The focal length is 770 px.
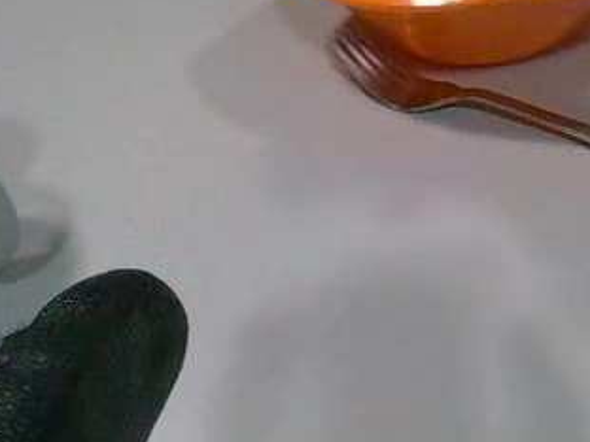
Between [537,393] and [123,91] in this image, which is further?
[123,91]

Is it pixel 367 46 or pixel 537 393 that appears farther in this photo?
pixel 367 46

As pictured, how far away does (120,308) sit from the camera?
0.283ft

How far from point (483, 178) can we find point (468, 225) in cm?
2.6

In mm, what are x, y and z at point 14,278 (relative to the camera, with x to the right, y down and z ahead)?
(-101, 21, 283)

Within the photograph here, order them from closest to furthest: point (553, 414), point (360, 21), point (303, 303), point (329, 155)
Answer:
point (553, 414) → point (303, 303) → point (329, 155) → point (360, 21)

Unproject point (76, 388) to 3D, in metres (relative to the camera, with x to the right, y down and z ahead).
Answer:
(-0.020, 0.016, 0.072)

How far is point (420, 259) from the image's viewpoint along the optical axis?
258 mm

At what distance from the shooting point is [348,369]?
0.229 m

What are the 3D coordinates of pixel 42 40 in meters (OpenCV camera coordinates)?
(-0.135, -0.096, 0.424)

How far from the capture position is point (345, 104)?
334mm

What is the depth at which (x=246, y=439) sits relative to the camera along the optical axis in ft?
0.712

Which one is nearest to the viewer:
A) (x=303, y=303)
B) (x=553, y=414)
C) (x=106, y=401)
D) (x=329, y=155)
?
(x=106, y=401)

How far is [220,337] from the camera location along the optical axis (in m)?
0.247

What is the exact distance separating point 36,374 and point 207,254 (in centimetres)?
20.6

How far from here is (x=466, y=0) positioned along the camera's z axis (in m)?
0.289

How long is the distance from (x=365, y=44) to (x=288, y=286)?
146 mm

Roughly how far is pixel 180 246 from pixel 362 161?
78mm

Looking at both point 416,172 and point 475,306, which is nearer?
point 475,306

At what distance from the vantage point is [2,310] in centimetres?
27.2

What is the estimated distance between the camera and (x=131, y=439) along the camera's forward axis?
0.083 metres

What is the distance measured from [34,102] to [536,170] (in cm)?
23.5

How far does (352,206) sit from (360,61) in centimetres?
9.3
